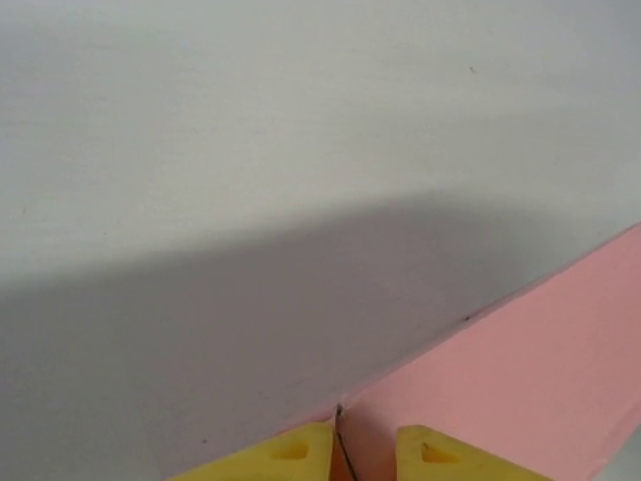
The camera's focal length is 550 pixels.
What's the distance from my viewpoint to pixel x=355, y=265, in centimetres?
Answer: About 22.8cm
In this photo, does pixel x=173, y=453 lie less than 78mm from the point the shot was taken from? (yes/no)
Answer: No
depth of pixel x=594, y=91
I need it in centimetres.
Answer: About 41.4cm
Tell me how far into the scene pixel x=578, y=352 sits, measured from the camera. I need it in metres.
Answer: About 0.127m
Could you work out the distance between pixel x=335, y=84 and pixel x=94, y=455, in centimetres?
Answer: About 18.9cm
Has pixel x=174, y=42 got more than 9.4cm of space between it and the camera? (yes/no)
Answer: Yes
